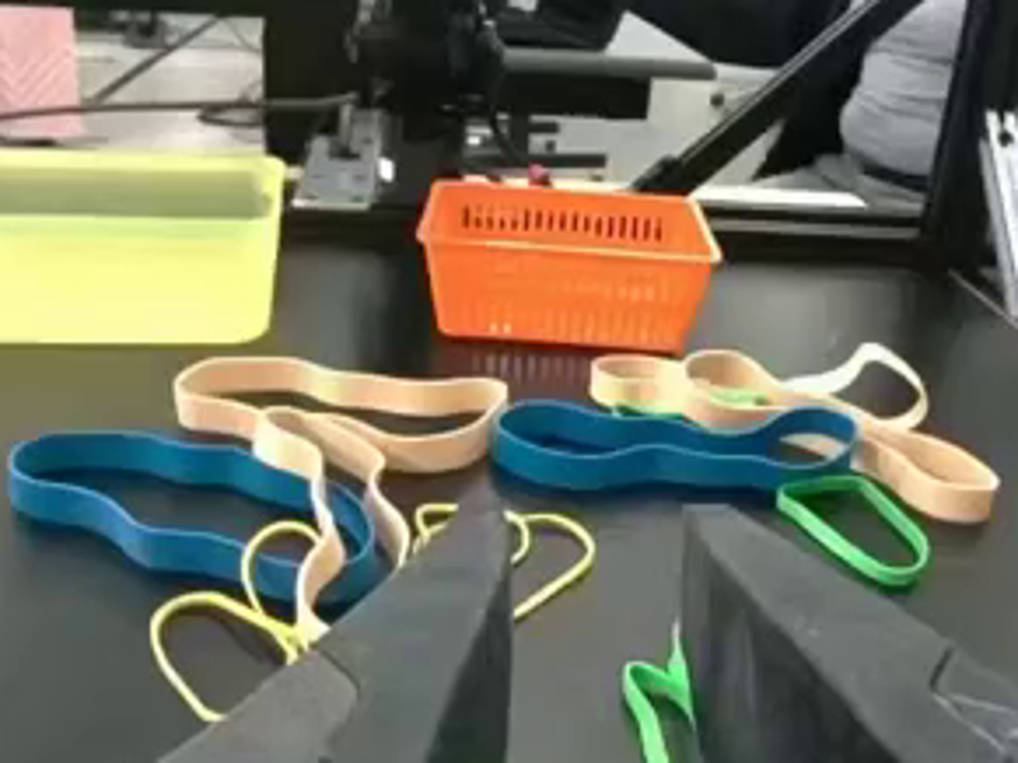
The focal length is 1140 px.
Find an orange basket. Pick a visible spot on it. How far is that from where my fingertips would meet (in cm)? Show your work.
Where the fingertips would meet: pixel (601, 553), depth ≈ 11.0 cm
Orange basket: pixel (568, 267), depth ≈ 56.9 cm
Forward = object depth − fingertip depth = 56.9 − 11.0 = 45.9 cm
Right of the fingertips ≈ 2.6 cm
Down from the fingertips ≈ -6.3 cm
Straight-line distance = √(forward² + right² + down²) = √(45.9² + 2.6² + (-6.3)²) = 46.4 cm
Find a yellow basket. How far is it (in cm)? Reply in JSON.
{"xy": [54, 243], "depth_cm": 53.4}
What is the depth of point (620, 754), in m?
0.324
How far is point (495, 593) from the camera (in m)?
0.086
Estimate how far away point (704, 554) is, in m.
0.093
